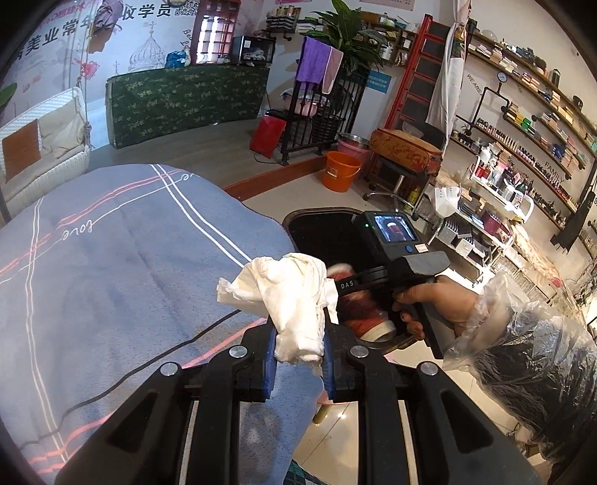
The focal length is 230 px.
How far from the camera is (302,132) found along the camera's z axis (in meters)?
1.69

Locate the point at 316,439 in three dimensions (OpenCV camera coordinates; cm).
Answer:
(5.8, 64.3, 59.1)

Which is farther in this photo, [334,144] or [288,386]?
[334,144]

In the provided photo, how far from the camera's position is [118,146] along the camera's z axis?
1.50m

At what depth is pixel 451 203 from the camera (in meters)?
1.20

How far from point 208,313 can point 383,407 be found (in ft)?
0.61

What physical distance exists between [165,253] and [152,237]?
0.137 ft

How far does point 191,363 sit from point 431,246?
1.76m

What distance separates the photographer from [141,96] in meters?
1.35

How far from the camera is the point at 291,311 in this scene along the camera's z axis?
108 mm

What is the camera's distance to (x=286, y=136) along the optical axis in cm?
151.1

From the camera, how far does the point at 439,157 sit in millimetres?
1366

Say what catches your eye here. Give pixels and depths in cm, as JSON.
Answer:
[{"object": "orange bucket", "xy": [340, 170], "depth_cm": 167.8}, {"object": "grey-blue striped cover", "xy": [112, 261], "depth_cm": 21.6}, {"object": "black trash bin", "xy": [317, 228], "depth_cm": 47.5}, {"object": "crumpled white tissue", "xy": [287, 295], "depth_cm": 11.4}, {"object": "stool", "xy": [399, 169], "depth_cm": 146.1}, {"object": "cup", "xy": [362, 310], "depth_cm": 28.4}]

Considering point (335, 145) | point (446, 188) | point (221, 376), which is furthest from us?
point (335, 145)

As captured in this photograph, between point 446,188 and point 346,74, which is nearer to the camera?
point 446,188

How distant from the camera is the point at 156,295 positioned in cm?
20.1

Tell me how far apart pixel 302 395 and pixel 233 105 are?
114.24 inches

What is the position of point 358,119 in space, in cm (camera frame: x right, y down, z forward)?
(61.1, -139.1, 206.5)
